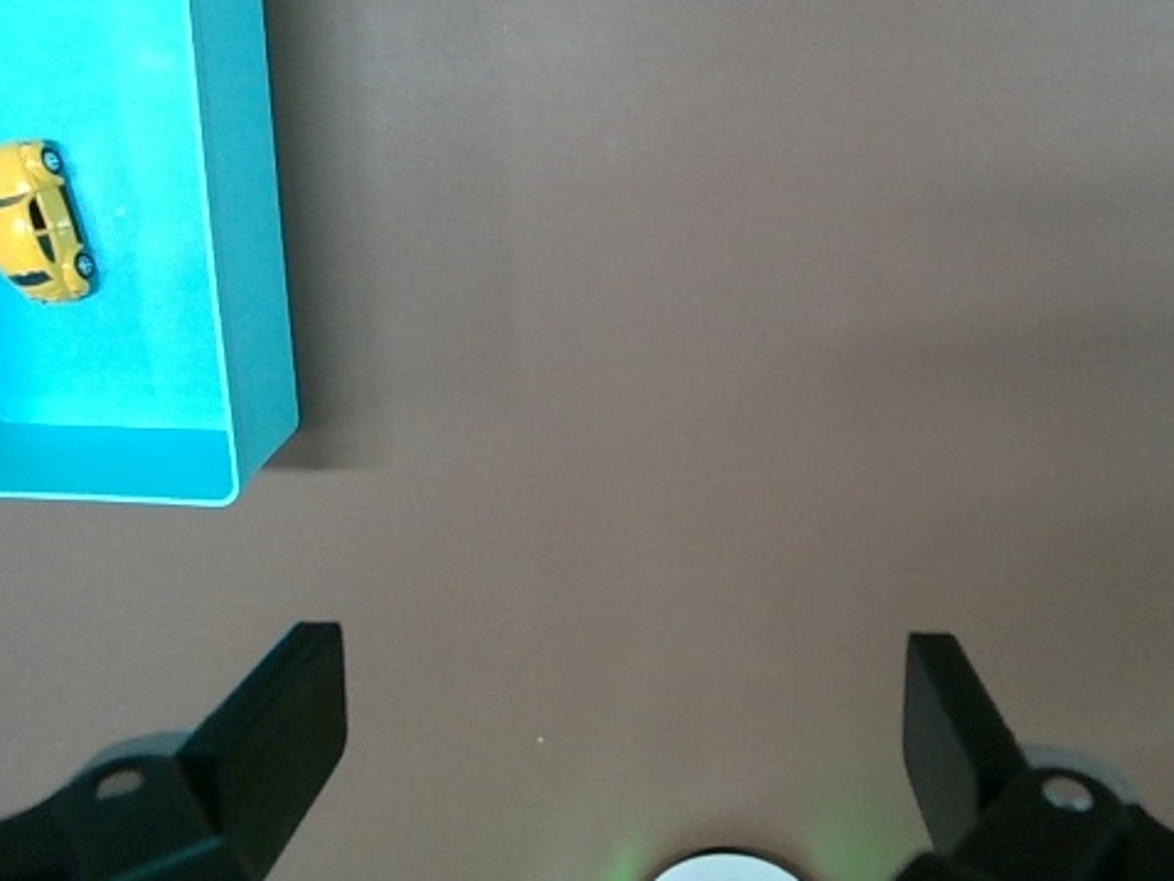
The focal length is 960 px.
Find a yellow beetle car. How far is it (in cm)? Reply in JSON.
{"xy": [30, 230], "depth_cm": 59.8}
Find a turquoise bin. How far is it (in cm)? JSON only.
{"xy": [102, 43], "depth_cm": 60.3}
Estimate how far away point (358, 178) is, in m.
0.610
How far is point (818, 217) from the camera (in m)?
0.598
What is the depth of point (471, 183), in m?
0.606
